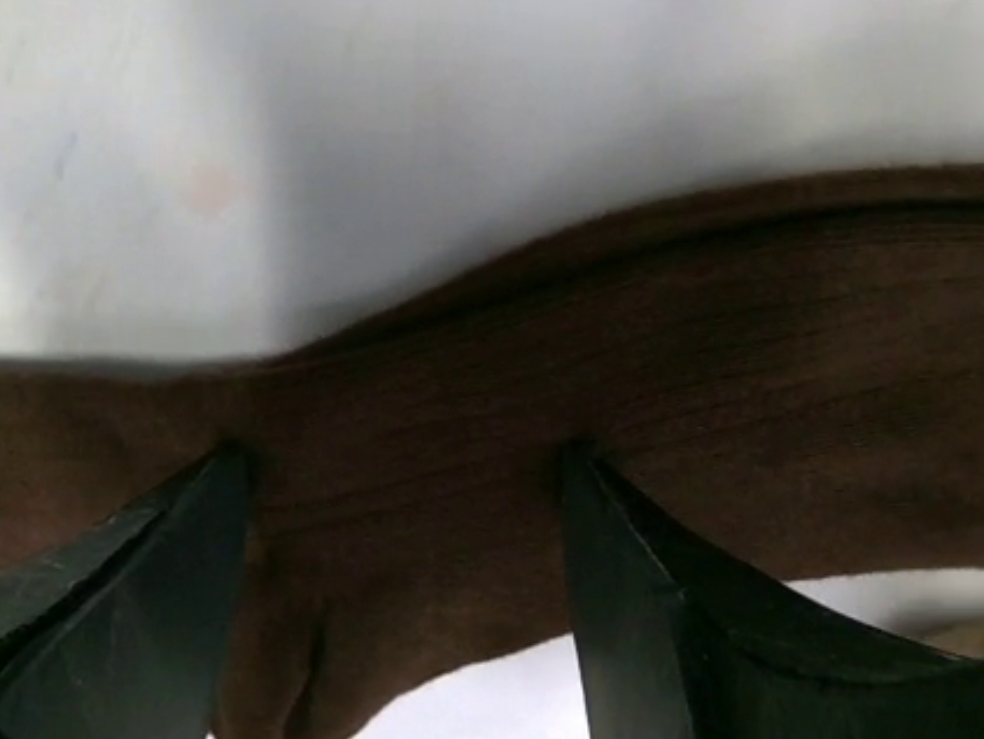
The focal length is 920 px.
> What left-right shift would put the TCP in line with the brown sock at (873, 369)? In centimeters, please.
Relative to the jaws, the side-to-side position of the brown sock at (873, 369) is 6.8 centimeters to the right.
